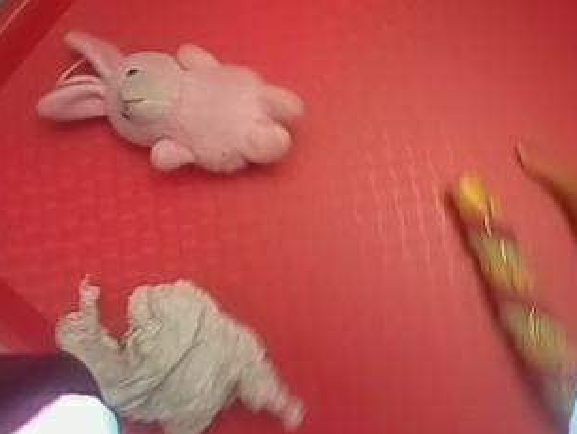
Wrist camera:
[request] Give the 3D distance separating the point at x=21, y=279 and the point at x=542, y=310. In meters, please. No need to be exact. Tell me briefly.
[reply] Approximately 0.21 m.
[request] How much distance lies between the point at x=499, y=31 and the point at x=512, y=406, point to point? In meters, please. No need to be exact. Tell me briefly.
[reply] Best guess: 0.16 m.
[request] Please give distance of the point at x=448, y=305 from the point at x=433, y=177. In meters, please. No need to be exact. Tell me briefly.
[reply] 0.05 m
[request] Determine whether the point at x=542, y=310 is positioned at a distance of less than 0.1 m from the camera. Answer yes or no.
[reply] No
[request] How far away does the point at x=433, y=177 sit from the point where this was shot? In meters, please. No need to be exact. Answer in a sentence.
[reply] Its depth is about 0.26 m.
